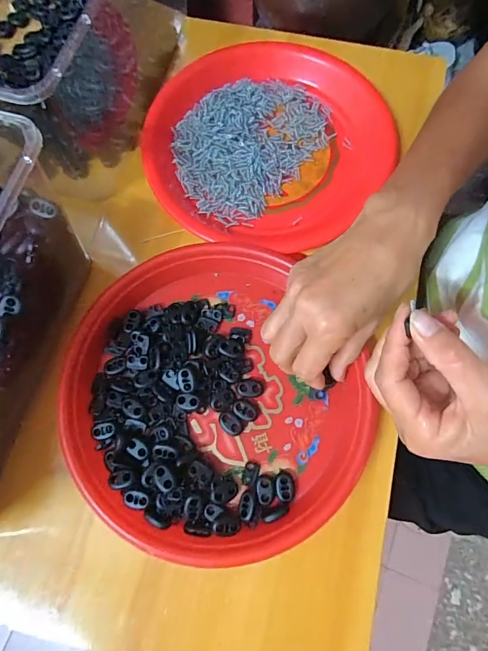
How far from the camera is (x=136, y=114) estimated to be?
0.395 m

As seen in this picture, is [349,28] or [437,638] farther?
[349,28]

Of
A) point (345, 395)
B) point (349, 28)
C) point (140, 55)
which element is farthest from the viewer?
point (349, 28)

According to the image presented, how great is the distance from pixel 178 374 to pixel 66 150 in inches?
9.61

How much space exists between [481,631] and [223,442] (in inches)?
29.06

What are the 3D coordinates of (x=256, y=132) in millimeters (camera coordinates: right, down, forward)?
(13, -190, 387)

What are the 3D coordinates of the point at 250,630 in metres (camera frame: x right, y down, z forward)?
(0.005, 0.223, 0.286)

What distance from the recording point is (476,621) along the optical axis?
0.705 metres

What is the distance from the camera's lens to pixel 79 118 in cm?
37.3

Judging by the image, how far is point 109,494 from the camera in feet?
0.950

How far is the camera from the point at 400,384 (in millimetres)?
224

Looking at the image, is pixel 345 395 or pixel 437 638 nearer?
pixel 345 395

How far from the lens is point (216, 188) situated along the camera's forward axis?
0.370 meters

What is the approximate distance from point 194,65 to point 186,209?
157 millimetres

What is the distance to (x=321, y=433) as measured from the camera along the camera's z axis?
313 millimetres

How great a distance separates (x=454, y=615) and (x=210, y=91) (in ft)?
3.019

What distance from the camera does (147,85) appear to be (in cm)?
40.4

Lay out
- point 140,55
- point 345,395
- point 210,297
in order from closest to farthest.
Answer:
point 345,395, point 210,297, point 140,55

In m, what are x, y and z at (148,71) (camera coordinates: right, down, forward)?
(-0.099, -0.264, 0.408)

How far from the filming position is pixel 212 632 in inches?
11.12

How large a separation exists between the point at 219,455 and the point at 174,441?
1.49 inches

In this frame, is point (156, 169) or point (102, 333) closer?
point (102, 333)

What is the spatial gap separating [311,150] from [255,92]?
8.6cm
